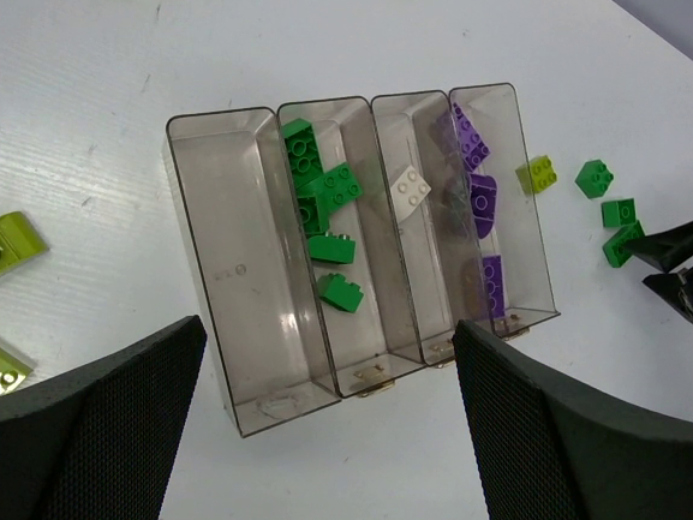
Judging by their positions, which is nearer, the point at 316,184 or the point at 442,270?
the point at 316,184

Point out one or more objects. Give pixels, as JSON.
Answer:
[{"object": "smoky clear four-compartment tray", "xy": [233, 256]}]

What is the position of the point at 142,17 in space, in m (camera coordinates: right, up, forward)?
(-0.157, 0.187, 0.362)

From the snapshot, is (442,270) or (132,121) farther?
(442,270)

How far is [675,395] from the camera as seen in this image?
2.048 feet

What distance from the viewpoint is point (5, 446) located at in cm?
6.4

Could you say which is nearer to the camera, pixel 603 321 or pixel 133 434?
pixel 133 434

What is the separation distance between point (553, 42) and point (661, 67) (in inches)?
7.71

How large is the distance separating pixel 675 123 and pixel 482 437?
2.271ft

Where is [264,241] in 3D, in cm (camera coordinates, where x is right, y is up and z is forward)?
(-6.9, 1.5, 39.9)

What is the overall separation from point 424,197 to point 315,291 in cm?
15.5

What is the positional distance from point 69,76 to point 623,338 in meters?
0.64

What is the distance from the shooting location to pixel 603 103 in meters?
0.57

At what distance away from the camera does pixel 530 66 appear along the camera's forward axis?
1.722 ft

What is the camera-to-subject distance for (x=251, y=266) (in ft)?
1.29

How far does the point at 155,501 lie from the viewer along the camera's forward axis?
115 mm

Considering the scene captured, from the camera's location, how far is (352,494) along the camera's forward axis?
1.407ft

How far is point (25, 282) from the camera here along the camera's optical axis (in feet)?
1.07
